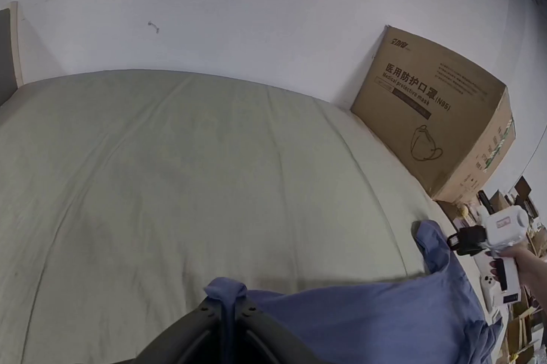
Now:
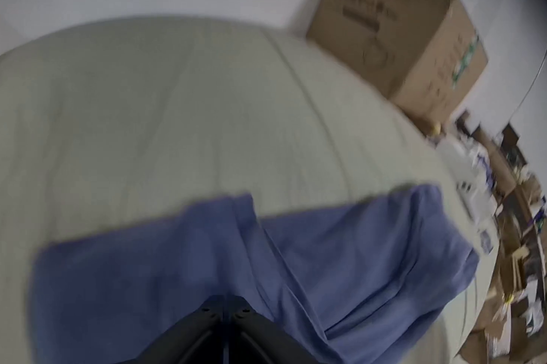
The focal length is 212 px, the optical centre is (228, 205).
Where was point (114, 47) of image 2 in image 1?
[191, 134]
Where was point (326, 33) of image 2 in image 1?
[372, 115]
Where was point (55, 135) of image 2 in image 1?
[174, 308]
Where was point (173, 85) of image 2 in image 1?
[289, 233]
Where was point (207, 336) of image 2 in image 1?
on the gripper
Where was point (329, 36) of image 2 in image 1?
[376, 120]
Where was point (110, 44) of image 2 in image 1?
[183, 127]
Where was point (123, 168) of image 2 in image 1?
out of view
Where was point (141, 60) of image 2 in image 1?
[237, 175]
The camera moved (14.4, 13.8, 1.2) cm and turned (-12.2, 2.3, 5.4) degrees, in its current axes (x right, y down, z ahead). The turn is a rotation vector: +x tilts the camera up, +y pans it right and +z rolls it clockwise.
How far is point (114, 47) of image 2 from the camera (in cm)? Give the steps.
In image 1: (191, 134)
Lens distortion: too large to triangulate
Depth ≈ 32.4 cm
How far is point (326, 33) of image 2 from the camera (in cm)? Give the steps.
In image 1: (372, 115)
Lens distortion: too large to triangulate
Depth ≈ 65.6 cm
